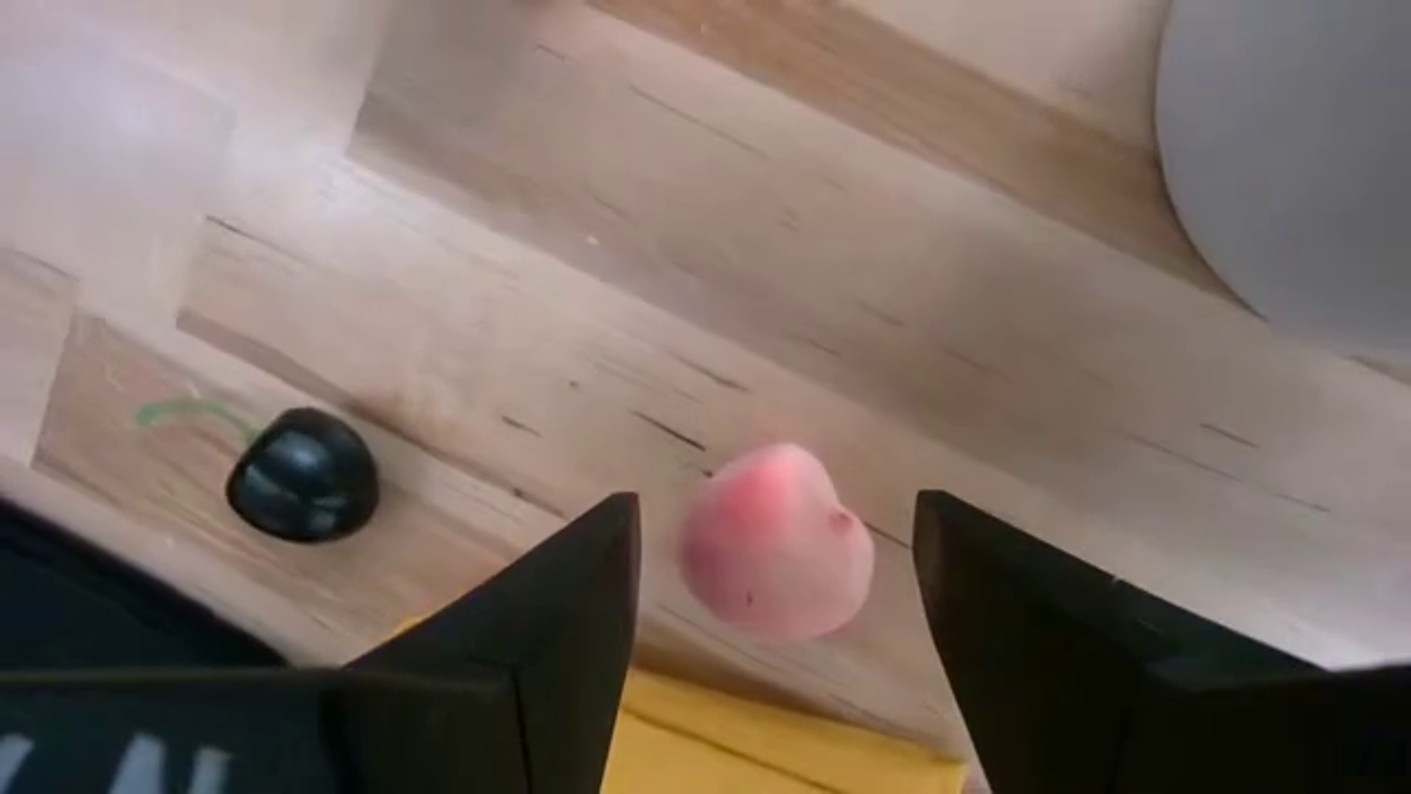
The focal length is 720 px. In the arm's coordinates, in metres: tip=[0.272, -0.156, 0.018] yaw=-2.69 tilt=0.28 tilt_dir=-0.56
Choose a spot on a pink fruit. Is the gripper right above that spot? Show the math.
Pink fruit: at (774, 543)
Going straight down, the gripper lands at: (791, 499)
Offset right in the image ≈ -0.003 m
Offset up in the image ≈ -0.006 m
Image right, in the arm's axes = (cos(yaw), sin(yaw)) = (cos(-2.69), sin(-2.69)) = (-0.900, -0.436)
Image up, in the arm's axes = (-sin(yaw), cos(yaw)) = (0.436, -0.900)
Move = offset right × image right + offset up × image up = -0.003 × (-0.900, -0.436) + (-0.006) × (0.436, -0.900) = (0.000, 0.007) m
Target = tip + move = (0.272, -0.156) + (0.000, 0.007) = (0.272, -0.149) m
Distance to move = √(0.000² + 0.007²) = 0.007 m
Lined up (within 0.02 m)? 0.007 < 0.02, so yes
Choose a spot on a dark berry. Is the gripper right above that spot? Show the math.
Dark berry: at (303, 477)
Going straight down, the gripper lands at: (791, 499)
Offset right in the image ≈ -0.088 m
Offset up in the image ≈ 0.003 m
Image right, in the arm's axes = (cos(yaw), sin(yaw)) = (cos(-2.69), sin(-2.69)) = (-0.900, -0.436)
Image up, in the arm's axes = (-sin(yaw), cos(yaw)) = (0.436, -0.900)
Move = offset right × image right + offset up × image up = -0.088 × (-0.900, -0.436) + 0.003 × (0.436, -0.900) = (0.081, 0.036) m
Target = tip + move = (0.272, -0.156) + (0.081, 0.036) = (0.353, -0.120) m
Distance to move = √(0.081² + 0.036²) = 0.089 m
Lined up (within 0.02 m)? 0.089 ≥ 0.02, so no
